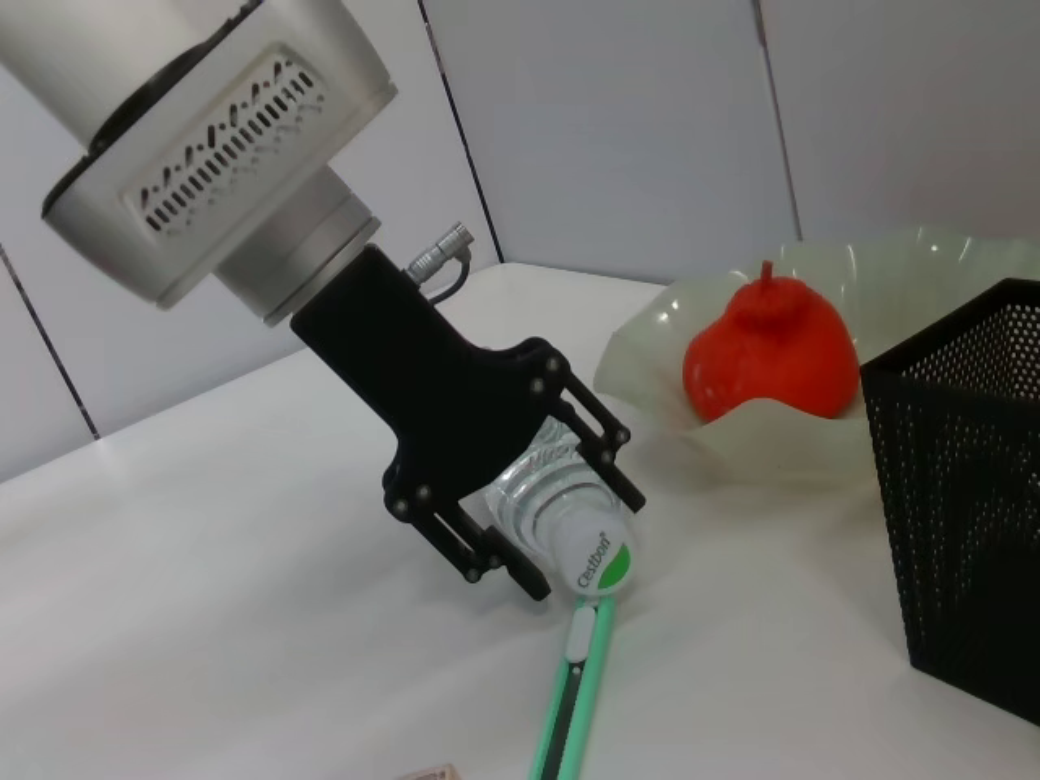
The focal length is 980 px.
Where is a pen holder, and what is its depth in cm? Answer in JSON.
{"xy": [951, 397], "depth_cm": 26.5}
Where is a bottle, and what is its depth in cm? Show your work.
Location: (554, 507)
Edge pixels: (535, 559), (602, 482)
Size in the image = sqrt((602 - 535)^2 + (559 - 482)^2) = 102 px
True size: about 4.2 cm
Depth = focal length * true size / size in the image = 980 * 4.2 / 102 = 40.4 cm
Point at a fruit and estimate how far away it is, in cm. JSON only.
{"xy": [777, 345], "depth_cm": 47.7}
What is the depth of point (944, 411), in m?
0.27
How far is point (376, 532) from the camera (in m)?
0.53
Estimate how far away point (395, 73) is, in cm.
88.9
